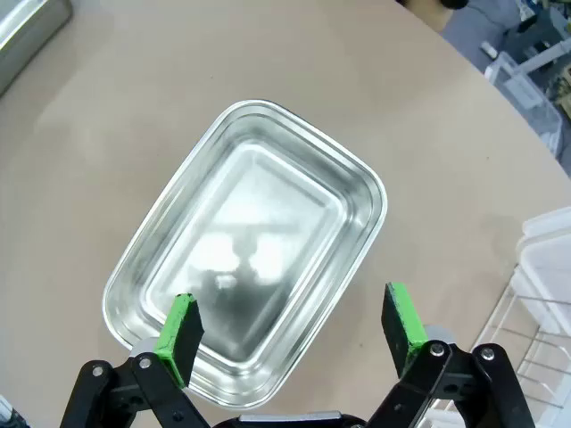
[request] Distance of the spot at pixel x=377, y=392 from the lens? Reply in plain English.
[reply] The spot at pixel x=377, y=392 sits about 253 mm away.
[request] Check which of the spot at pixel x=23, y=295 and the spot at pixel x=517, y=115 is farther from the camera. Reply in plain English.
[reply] the spot at pixel x=517, y=115
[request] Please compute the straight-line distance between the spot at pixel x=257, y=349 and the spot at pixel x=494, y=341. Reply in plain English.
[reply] About 242 mm, straight-line.
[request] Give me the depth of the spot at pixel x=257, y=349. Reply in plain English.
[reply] Its depth is about 241 mm.
